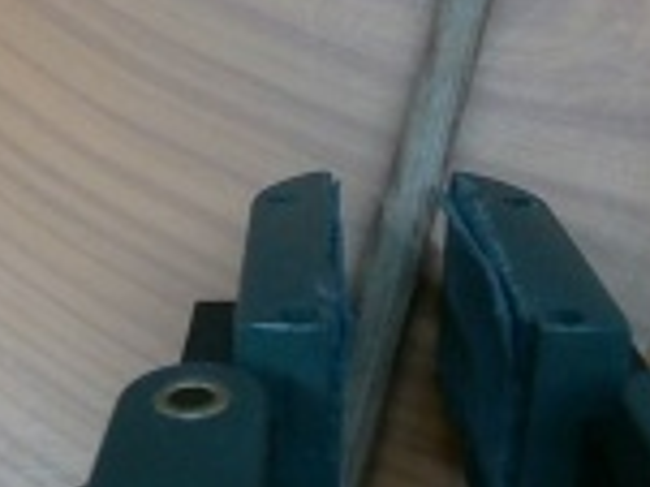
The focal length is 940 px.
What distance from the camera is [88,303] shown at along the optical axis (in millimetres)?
115

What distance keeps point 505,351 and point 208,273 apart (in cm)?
4.9

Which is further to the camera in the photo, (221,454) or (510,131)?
(510,131)

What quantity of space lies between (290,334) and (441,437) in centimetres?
4.4

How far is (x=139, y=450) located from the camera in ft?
0.212

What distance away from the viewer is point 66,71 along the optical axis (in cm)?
12.1

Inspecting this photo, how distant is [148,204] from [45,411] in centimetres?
2.8

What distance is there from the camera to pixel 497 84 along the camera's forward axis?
12.0 cm

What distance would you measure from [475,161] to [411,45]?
1.7 cm

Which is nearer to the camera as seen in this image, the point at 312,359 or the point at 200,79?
the point at 312,359

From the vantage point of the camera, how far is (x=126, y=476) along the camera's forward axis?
2.44 inches

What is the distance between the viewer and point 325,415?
0.075 meters

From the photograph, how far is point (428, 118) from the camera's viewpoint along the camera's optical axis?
4.64 inches

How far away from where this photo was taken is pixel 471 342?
86mm

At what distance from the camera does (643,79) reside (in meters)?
0.120

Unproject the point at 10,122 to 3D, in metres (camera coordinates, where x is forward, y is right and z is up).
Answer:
(0.119, -0.040, 0.016)

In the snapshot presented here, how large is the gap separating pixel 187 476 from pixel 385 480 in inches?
2.06

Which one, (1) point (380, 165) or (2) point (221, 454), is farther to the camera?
(1) point (380, 165)

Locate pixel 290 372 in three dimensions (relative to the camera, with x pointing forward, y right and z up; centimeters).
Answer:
(7.4, -0.3, -1.0)

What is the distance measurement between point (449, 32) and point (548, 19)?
0.043 feet

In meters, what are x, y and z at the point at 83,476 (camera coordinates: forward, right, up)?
(0.111, -0.029, -0.028)
